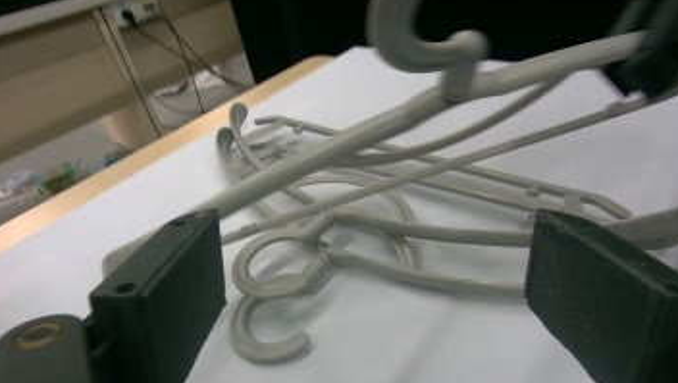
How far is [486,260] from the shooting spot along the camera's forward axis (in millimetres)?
279

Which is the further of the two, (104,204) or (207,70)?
(207,70)

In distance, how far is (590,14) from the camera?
0.77 metres

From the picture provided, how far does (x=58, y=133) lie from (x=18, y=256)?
121.9cm

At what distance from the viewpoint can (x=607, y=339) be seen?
2.90 inches

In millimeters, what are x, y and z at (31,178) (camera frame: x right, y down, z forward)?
(-1371, -60, 1859)

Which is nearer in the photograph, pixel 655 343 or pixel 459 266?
pixel 655 343

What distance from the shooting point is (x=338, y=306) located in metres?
0.27

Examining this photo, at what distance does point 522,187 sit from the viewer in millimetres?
330

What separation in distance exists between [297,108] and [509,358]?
1.235 ft

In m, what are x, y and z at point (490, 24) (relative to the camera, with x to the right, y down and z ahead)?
(0.325, -0.360, 0.905)

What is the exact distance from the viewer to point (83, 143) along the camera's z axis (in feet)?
6.54

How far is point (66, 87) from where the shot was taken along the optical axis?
1321 mm

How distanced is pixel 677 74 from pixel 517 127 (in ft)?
0.75

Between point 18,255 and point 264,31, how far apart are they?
3.774ft

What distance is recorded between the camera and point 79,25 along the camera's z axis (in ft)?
4.15

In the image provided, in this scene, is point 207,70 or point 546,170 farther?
point 207,70

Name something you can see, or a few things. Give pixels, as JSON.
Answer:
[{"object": "held hanger", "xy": [472, 72]}]
